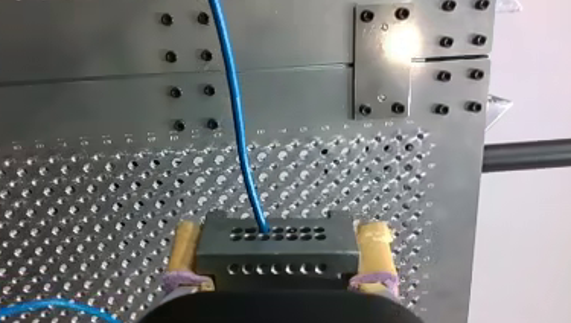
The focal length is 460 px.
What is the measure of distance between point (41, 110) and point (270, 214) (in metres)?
0.226

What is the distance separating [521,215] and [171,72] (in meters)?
0.396

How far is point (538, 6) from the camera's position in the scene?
439 millimetres

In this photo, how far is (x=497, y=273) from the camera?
1.740 ft

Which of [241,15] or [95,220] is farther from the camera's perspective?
[95,220]

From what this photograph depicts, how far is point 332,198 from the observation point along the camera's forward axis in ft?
1.468

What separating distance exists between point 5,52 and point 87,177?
0.410 ft

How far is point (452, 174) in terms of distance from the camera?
1.472 ft

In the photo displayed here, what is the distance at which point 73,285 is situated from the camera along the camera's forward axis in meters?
0.454

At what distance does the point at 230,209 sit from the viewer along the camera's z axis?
443mm

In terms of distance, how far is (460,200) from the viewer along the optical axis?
0.457 meters

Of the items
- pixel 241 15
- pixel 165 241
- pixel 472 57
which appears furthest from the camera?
pixel 165 241

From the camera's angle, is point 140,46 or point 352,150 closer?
point 140,46

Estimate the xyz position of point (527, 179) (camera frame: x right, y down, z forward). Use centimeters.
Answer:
(25.6, 1.9, 49.2)

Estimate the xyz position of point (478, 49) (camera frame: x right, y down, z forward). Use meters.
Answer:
(0.172, -0.100, 0.416)

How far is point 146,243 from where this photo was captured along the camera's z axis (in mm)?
451

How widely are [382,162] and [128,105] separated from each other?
0.789ft

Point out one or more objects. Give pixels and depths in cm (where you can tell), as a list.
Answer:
- perforated table [67,204]: 43.0 cm
- black connector [276,264]
